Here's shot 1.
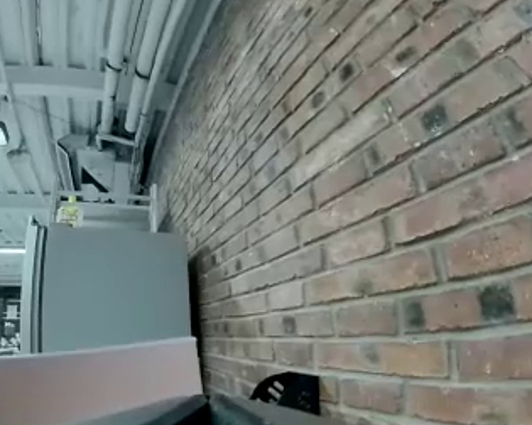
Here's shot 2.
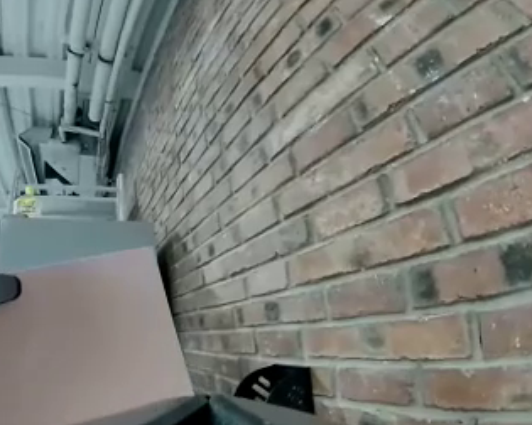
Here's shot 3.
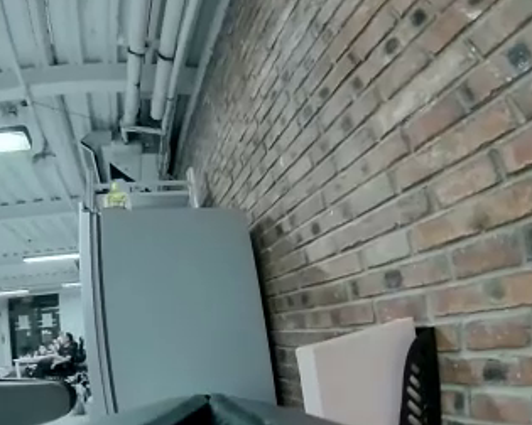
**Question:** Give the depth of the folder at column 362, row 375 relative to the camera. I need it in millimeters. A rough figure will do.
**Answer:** 317 millimetres

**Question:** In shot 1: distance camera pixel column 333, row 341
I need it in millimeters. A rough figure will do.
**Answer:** 400 millimetres

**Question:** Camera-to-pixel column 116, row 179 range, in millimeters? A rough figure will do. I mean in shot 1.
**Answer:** 2133 millimetres

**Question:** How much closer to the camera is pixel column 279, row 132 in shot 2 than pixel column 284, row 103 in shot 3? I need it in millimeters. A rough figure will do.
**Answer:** 335 millimetres

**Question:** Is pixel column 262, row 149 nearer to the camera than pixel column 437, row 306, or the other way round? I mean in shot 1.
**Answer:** pixel column 437, row 306

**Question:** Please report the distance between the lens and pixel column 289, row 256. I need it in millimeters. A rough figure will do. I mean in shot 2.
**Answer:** 426 millimetres

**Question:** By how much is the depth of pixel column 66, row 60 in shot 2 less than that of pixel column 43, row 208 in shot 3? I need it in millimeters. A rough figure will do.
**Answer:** 1186 millimetres

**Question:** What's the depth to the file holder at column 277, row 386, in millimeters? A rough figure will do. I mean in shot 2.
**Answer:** 308 millimetres

